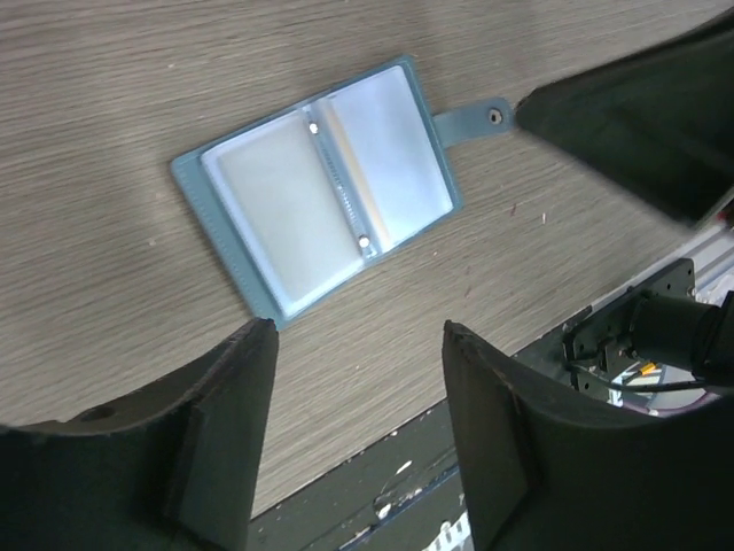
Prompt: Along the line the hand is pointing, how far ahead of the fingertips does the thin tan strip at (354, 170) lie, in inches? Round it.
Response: 5

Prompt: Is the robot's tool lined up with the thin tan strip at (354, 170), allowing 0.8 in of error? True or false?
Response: false

